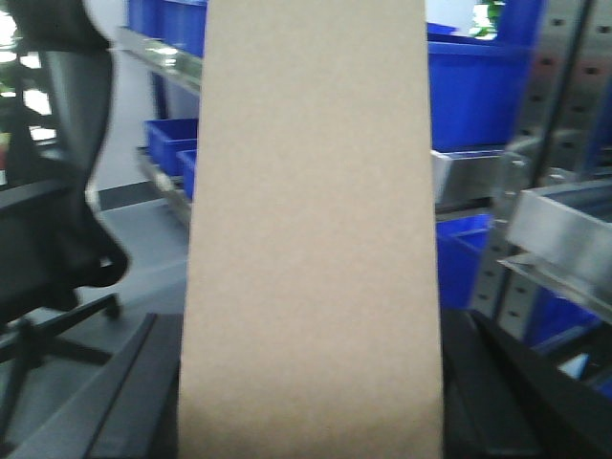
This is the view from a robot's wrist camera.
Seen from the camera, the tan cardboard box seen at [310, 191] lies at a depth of 0.09 m.
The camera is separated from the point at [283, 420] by 0.08 m.
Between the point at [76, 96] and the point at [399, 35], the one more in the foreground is the point at [399, 35].
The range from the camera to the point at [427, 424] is 0.08 m.
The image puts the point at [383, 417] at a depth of 0.08 m.
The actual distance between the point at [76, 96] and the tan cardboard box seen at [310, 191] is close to 1.36 m.
